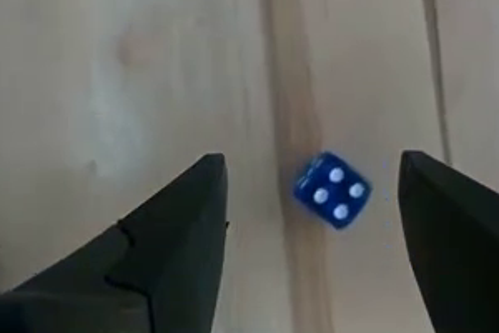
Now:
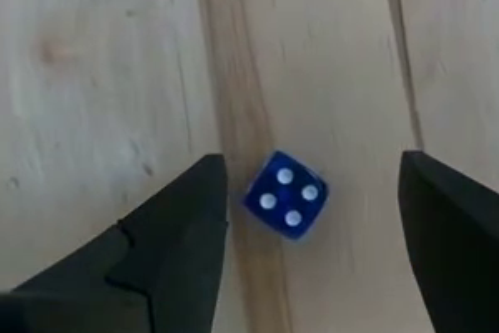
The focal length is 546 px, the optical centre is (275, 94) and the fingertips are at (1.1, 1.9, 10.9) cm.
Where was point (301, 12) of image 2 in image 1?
[349, 29]
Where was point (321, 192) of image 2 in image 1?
[366, 190]
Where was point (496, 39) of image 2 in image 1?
out of view
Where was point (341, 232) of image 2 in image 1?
[382, 226]
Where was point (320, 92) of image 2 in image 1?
[364, 101]
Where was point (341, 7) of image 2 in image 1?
[385, 27]
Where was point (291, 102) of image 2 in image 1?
[340, 109]
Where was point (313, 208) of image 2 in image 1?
[357, 204]
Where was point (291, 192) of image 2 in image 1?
[339, 189]
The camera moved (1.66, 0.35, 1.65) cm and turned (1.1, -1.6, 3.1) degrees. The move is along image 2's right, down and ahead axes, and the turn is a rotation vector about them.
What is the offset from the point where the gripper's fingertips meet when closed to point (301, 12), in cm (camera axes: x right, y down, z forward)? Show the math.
Same point in image 1: (349, 29)
Lens distortion: small
Without the rotation = (349, 29) rotated by (-1.1, 1.6, -3.1) degrees = (361, 35)
Disparity in x = 361 - 301 = 60 px
Pixels from centre = 361 - 275 = 86 px
Depth = (focal length × move right - pixels from centre × move ahead) / disparity = (546 × 1.66 - 86 × 1.65) / 60 = (906.36 - 141.9) / 60 = 764.46 / 60 = 12.7 cm
Right of the camera = (x - centre x) × depth / focal length = (301 - 275) × 12.7 / 546 = 0.6 cm
Down from the camera = (y - centre y) × depth / focal length = (12 - 94) × 12.7 / 546 = -1.9 cm
From the fingertips = (right, down, depth) - fingertips = (0.6, -1.9, 12.7) - (1.1, 1.9, 10.9) = (-0.5, -3.8, 1.8) cm
Between the fingers? no
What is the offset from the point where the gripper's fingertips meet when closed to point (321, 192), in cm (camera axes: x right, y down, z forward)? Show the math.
Same point in image 1: (366, 190)
Lens distortion: small
Without the rotation = (366, 190) rotated by (-1.1, 1.6, -3.1) degrees = (387, 196)
Disparity in x = 387 - 321 = 66 px
Pixels from centre = 387 - 275 = 112 px
Depth = (focal length × move right - pixels from centre × move ahead) / disparity = (546 × 1.66 - 112 × 1.65) / 66 = (906.36 - 184.8) / 66 = 721.56 / 66 = 10.9 cm
Right of the camera = (x - centre x) × depth / focal length = (321 - 275) × 10.9 / 546 = 0.9 cm
Down from the camera = (y - centre y) × depth / focal length = (192 - 94) × 10.9 / 546 = 2.0 cm
From the fingertips = (right, down, depth) - fingertips = (0.9, 2.0, 10.9) - (1.1, 1.9, 10.9) = (-0.2, 0.1, 0.0) cm
Between the fingers? yes
